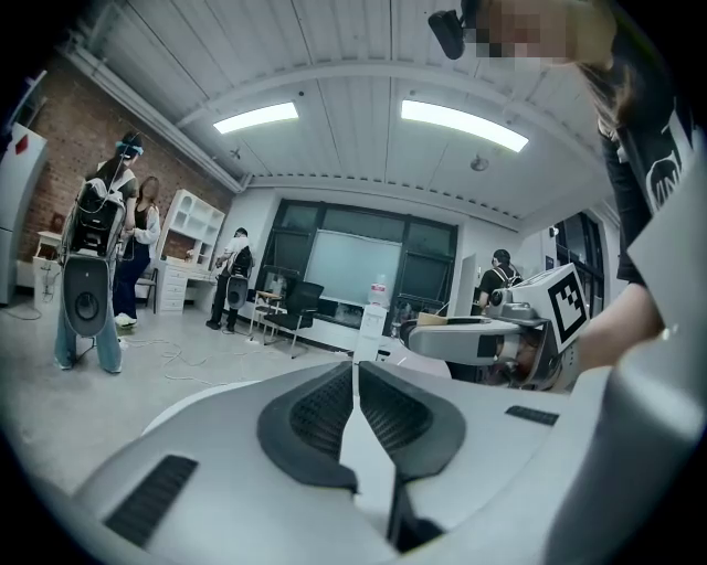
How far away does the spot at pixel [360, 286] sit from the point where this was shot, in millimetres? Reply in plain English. The estimated depth of the spot at pixel [360, 286] from the camera is 2843 millimetres.
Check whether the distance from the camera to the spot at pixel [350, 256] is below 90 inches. No.
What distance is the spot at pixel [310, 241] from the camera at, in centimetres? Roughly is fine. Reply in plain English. In camera coordinates, the spot at pixel [310, 241] has a depth of 298 centimetres.
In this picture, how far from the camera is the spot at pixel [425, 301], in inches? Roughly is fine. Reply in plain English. The camera sees the spot at pixel [425, 301] at a depth of 107 inches.
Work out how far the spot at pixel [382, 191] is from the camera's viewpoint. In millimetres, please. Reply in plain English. Measured from the camera, the spot at pixel [382, 191] is 2565 millimetres away.
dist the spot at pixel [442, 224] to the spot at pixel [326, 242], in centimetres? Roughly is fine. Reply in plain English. From the spot at pixel [442, 224] to the spot at pixel [326, 242] it is 219 centimetres.
